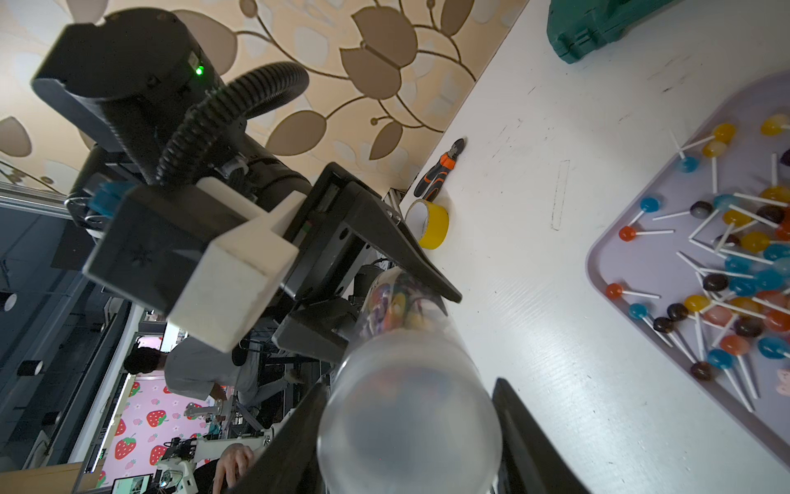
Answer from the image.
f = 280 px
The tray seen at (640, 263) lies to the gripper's right.
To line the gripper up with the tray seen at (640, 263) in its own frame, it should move 23.5 centimetres right and 5.3 centimetres down.
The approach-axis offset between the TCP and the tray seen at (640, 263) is 17.7 centimetres.
